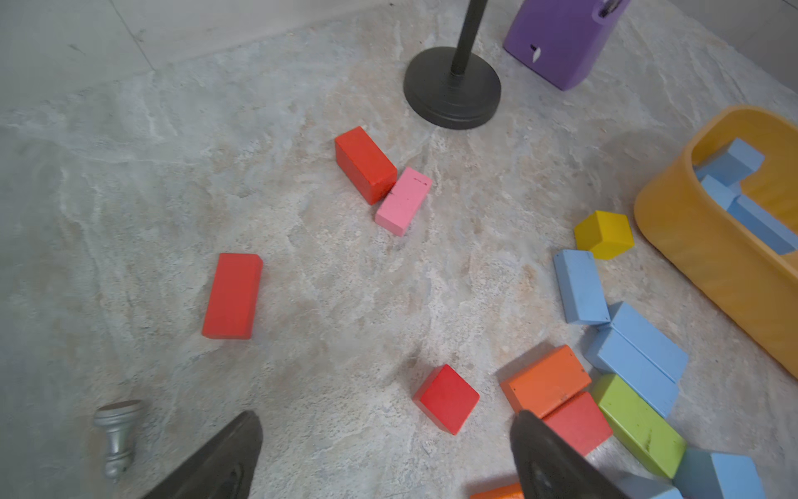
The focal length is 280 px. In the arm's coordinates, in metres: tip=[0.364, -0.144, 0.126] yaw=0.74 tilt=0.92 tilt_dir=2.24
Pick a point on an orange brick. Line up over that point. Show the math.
Orange brick: at (555, 378)
Spot straight below the gripper: (374, 410)
Offset right in the image ~ 0.128 m
Offset up in the image ~ 0.017 m
Image right, in the arm's axes = (cos(yaw), sin(yaw)) = (cos(0.74), sin(0.74)) = (0.738, 0.674)
Image up, in the arm's axes = (-sin(yaw), cos(yaw)) = (-0.674, 0.738)
Move = offset right * image right + offset up * image up = 0.128 * (0.738, 0.674) + 0.017 * (-0.674, 0.738) = (0.083, 0.099) m
Target = tip + move = (0.364, -0.144) + (0.083, 0.099) = (0.447, -0.045) m
Distance to move = sqrt(0.083**2 + 0.099**2) = 0.129 m
Lined up already (within 0.02 m)? 0.129 >= 0.02, so no
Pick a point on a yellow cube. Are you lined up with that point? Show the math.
Yellow cube: at (602, 233)
Spot straight below the gripper: (374, 410)
Offset right in the image ~ 0.187 m
Offset up in the image ~ 0.122 m
Image right, in the arm's axes = (cos(yaw), sin(yaw)) = (cos(0.74), sin(0.74)) = (0.738, 0.674)
Image up, in the arm's axes = (-sin(yaw), cos(yaw)) = (-0.674, 0.738)
Move = offset right * image right + offset up * image up = 0.187 * (0.738, 0.674) + 0.122 * (-0.674, 0.738) = (0.056, 0.216) m
Target = tip + move = (0.364, -0.144) + (0.056, 0.216) = (0.420, 0.072) m
Distance to move = sqrt(0.056**2 + 0.216**2) = 0.223 m
Lined up (within 0.02 m)? 0.223 >= 0.02, so no
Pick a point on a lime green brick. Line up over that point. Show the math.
Lime green brick: at (652, 440)
Spot straight below the gripper: (374, 410)
Offset right in the image ~ 0.190 m
Offset up in the image ~ -0.019 m
Image right, in the arm's axes = (cos(yaw), sin(yaw)) = (cos(0.74), sin(0.74)) = (0.738, 0.674)
Image up, in the arm's axes = (-sin(yaw), cos(yaw)) = (-0.674, 0.738)
Move = offset right * image right + offset up * image up = 0.190 * (0.738, 0.674) + (-0.019) * (-0.674, 0.738) = (0.153, 0.114) m
Target = tip + move = (0.364, -0.144) + (0.153, 0.114) = (0.517, -0.030) m
Distance to move = sqrt(0.153**2 + 0.114**2) = 0.191 m
Lined up already (within 0.02 m)? 0.191 >= 0.02, so no
